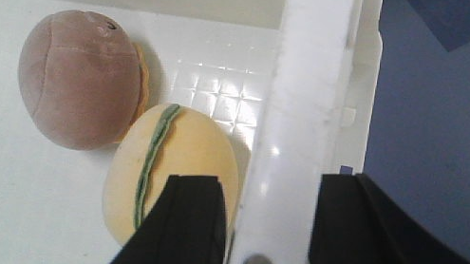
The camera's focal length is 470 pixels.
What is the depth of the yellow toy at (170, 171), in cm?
28.0
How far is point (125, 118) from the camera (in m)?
0.314
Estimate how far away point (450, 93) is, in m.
1.161
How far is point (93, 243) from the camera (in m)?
0.320
